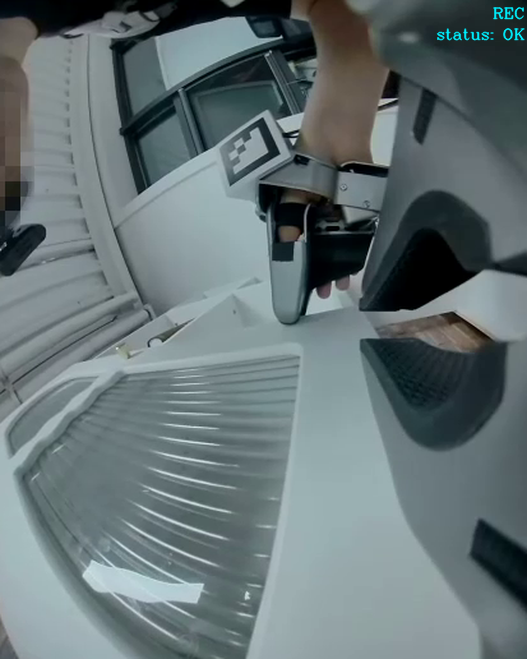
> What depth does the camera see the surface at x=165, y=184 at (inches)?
40.9
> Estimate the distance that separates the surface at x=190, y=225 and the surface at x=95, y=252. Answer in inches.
37.2
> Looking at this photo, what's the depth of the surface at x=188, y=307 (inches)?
27.5
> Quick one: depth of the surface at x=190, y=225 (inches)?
44.7
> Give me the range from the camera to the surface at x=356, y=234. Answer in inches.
6.4
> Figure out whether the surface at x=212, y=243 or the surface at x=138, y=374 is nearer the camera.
surface at x=138, y=374
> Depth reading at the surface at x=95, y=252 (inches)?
49.2
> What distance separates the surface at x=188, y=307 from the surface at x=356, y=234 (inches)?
25.7
